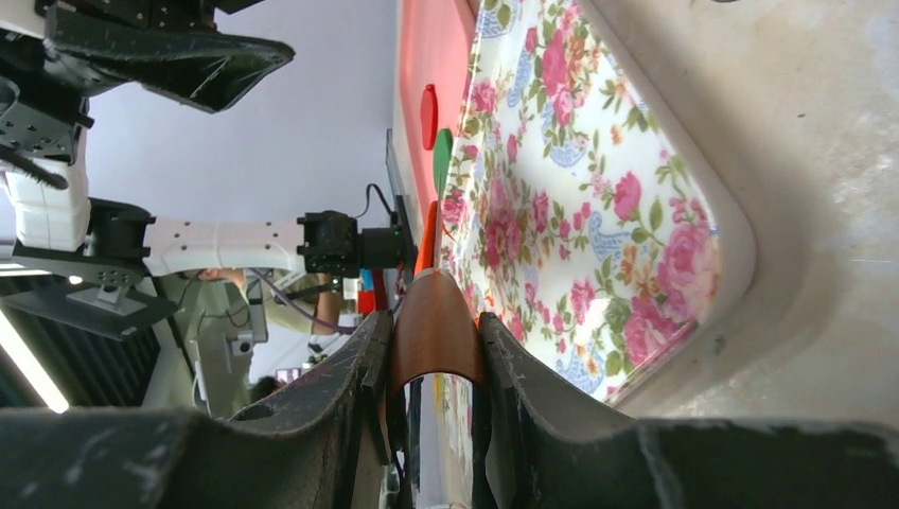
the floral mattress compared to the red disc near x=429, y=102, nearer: the floral mattress
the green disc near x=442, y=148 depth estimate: 40.9 cm
